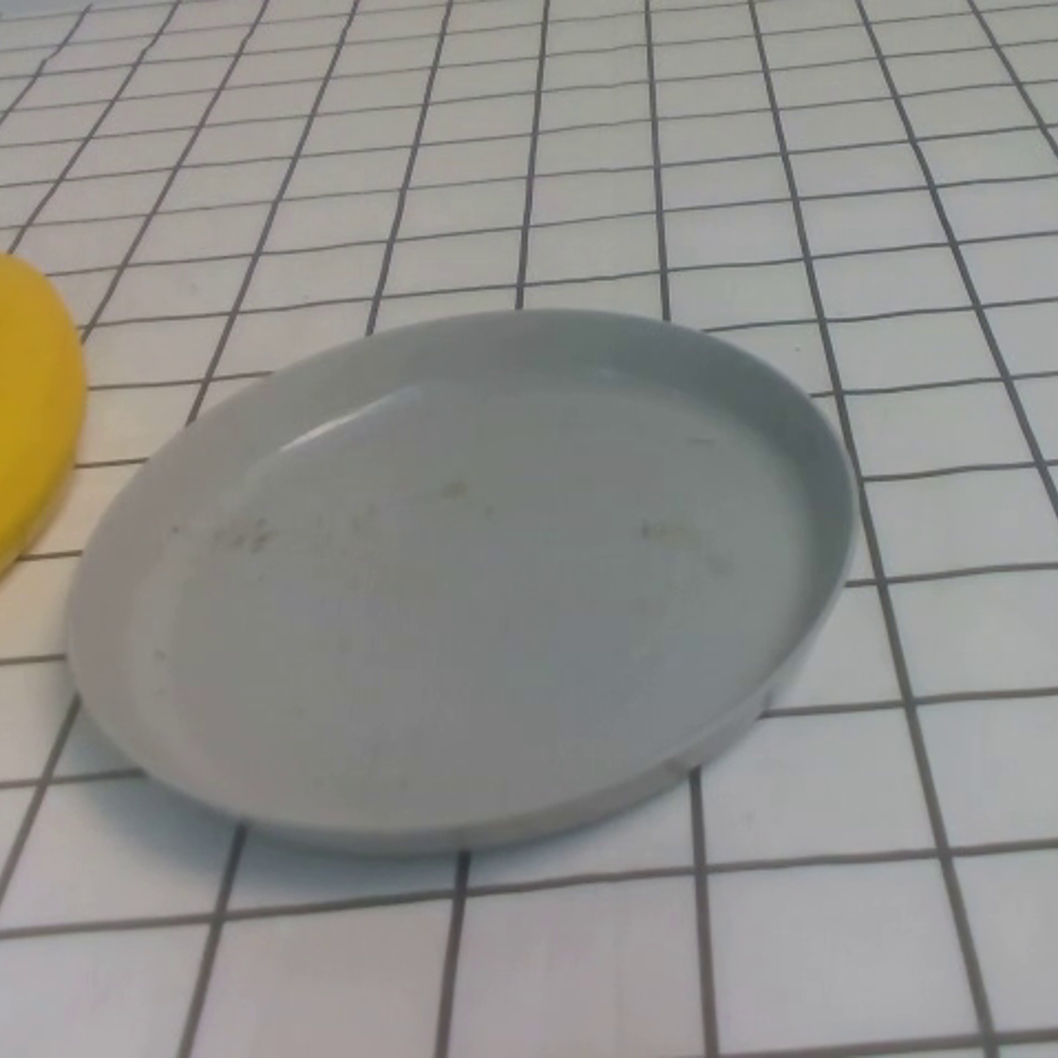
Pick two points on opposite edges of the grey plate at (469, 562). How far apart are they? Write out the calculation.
Real span ≈ 18.4 cm
Edges: (69, 653), (856, 514)
Span in pixels = sqrt((856 - 69)^2 + (653 - 514)^2) = 799 px
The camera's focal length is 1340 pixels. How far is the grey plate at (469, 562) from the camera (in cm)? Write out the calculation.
Distance from the camera = focal length * real span / span in pixels = 1340 * 18.4 / 799 = 30.9 cm
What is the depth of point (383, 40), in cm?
62.6
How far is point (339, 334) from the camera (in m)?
0.433
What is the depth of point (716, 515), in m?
0.342
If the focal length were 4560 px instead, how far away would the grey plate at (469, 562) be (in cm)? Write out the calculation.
Distance from the camera = focal length * real span / span in pixels = 4560 * 18.4 / 799 = 105.0 cm
